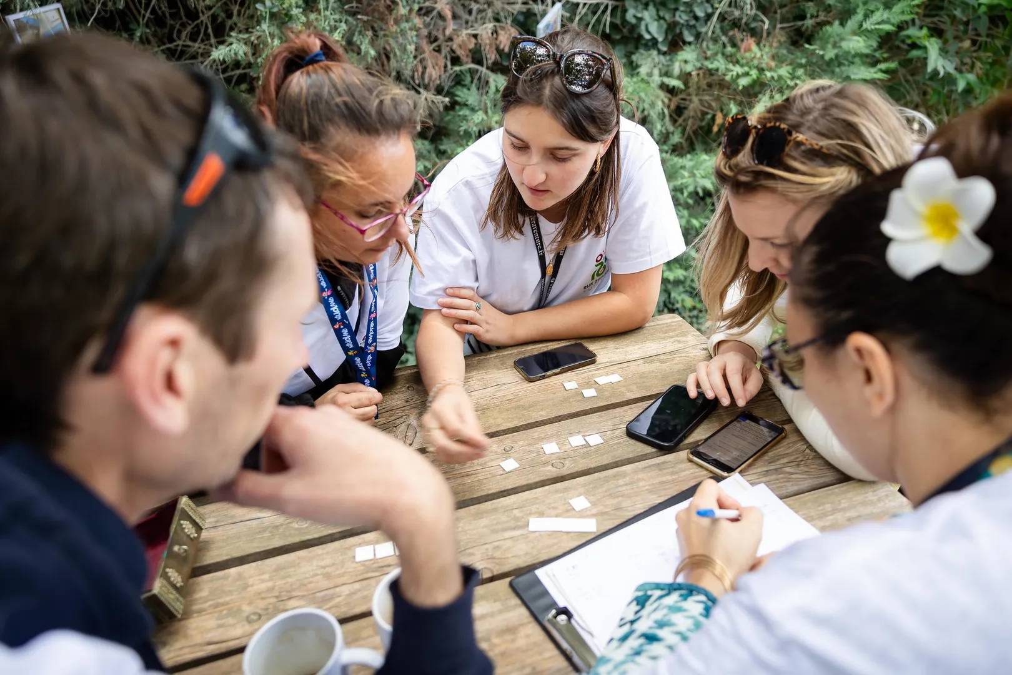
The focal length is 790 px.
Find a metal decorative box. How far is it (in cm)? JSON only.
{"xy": [169, 555], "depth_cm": 63.5}
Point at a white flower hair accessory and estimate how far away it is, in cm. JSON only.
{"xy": [937, 220], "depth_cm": 46.7}
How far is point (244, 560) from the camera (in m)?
0.677
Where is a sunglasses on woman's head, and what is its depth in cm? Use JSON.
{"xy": [767, 142], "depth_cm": 75.8}
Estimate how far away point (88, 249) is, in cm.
37.7
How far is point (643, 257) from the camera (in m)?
1.107
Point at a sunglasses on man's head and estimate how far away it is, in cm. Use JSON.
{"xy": [194, 191], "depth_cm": 40.0}
